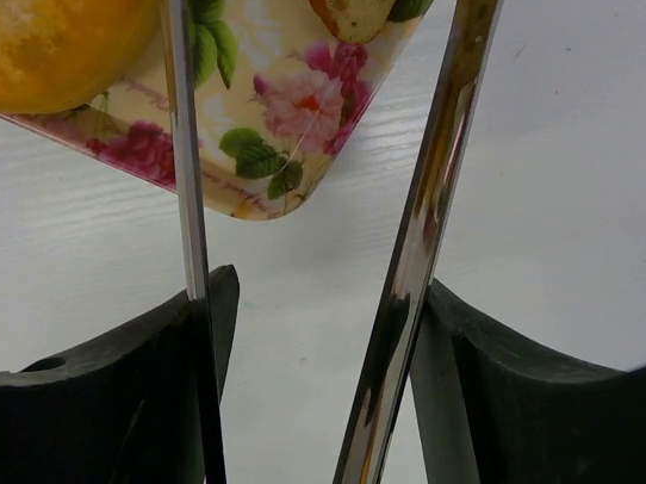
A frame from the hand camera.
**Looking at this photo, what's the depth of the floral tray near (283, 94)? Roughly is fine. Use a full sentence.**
The distance from the camera to the floral tray near (283, 94) is 17 cm.

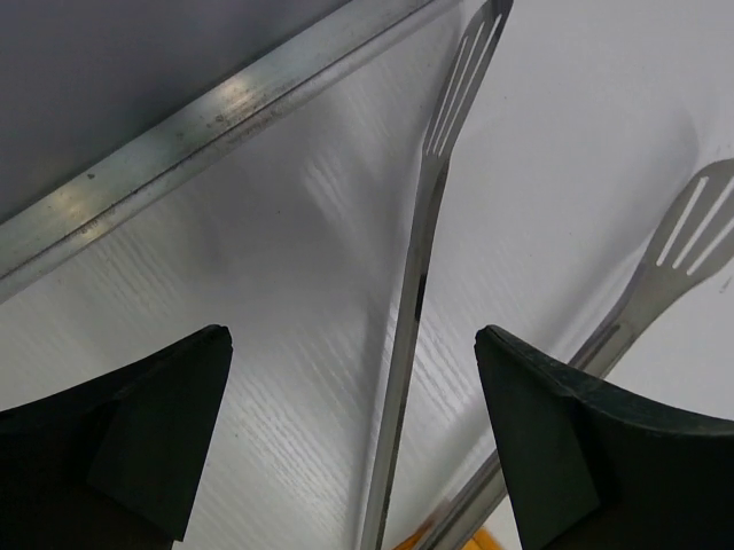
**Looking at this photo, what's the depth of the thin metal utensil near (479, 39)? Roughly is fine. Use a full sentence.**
The distance from the camera to the thin metal utensil near (479, 39) is 17 cm.

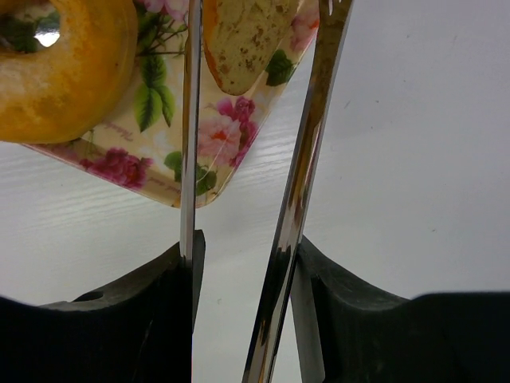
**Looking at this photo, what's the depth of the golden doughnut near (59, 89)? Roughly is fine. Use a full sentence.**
The distance from the camera to the golden doughnut near (59, 89) is 13 cm.

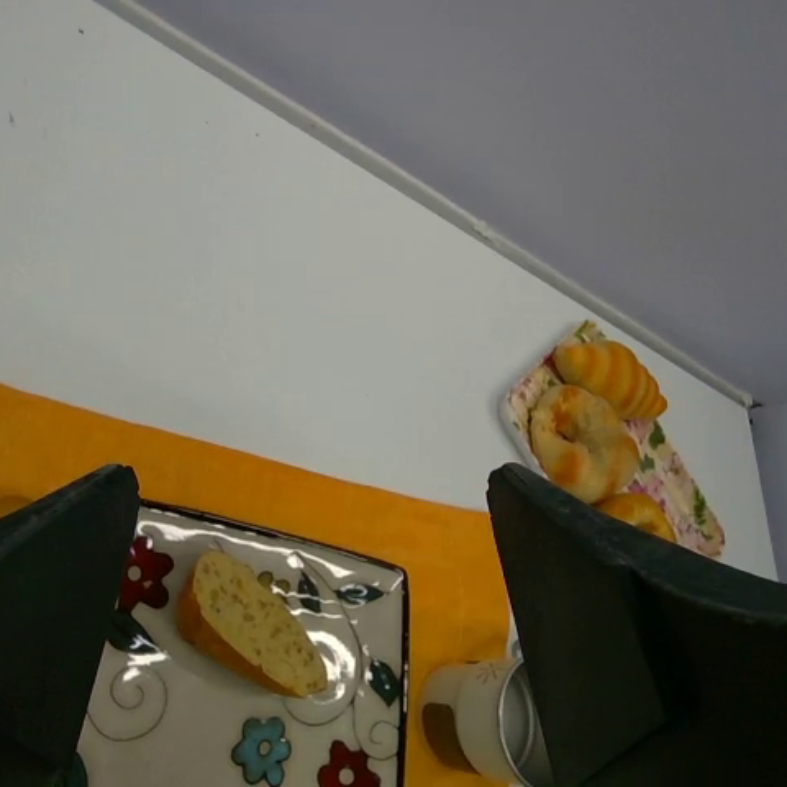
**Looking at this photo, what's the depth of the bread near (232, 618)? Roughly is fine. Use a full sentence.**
The distance from the camera to the bread near (232, 618) is 33 cm.

